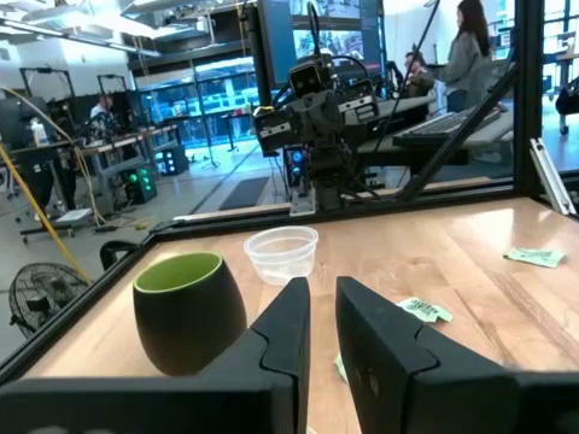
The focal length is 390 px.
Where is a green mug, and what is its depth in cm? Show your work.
Position in the image: (188, 303)
Opposite edges: (138, 331), (239, 295)
Size in the image = √((239 - 138)² + (331 - 295)²) = 107 px
Real size ≈ 9.5 cm
Distance = focal length · real size / size in the image = 390 · 9.5 / 107 = 34.6 cm
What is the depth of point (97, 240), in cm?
400.0
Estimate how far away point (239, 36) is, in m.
5.591
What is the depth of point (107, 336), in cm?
47.6
